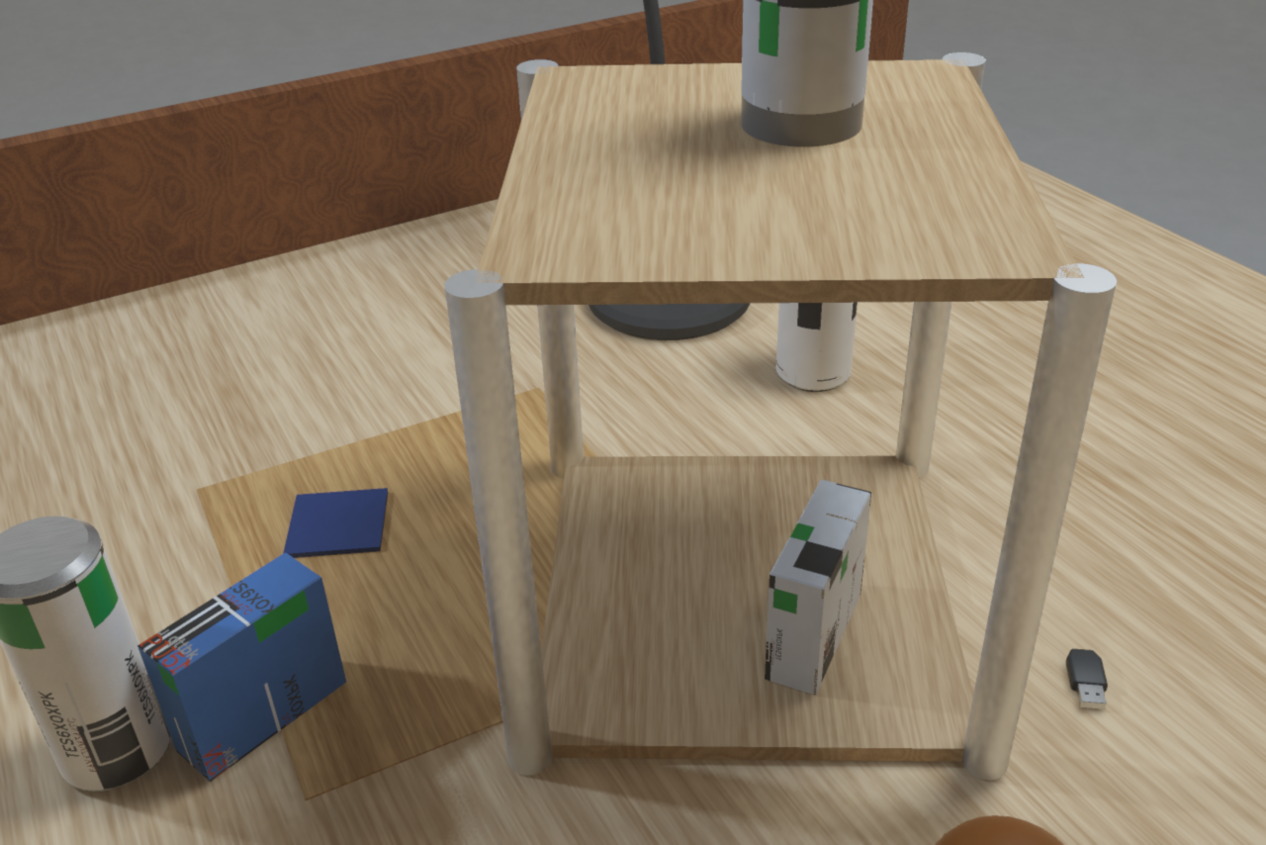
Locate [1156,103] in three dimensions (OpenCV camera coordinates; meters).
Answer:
(1.285, -0.783, 2.997)

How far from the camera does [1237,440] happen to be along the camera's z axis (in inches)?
31.19

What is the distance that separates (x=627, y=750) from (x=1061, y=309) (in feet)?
0.975

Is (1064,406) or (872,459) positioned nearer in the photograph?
(1064,406)

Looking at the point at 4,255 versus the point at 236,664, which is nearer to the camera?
the point at 236,664

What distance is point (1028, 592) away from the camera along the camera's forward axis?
50.9 centimetres

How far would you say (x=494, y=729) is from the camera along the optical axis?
61.4 centimetres

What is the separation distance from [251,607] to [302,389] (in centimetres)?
31.9

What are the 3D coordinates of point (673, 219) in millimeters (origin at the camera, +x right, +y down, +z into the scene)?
(16, -81, 484)

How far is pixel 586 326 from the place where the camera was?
3.070 ft

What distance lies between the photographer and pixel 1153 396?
0.836 metres

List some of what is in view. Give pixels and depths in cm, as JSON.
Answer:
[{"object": "tile", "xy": [336, 522], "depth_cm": 74.3}, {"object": "can", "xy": [77, 654], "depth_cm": 53.8}]

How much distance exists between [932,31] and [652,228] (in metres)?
3.306

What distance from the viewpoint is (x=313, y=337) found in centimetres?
93.3

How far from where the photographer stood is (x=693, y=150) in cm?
54.0

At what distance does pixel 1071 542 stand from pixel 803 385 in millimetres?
214

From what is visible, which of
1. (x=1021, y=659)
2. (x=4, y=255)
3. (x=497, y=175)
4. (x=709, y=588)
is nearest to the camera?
(x=1021, y=659)

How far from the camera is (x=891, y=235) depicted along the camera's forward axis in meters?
0.467
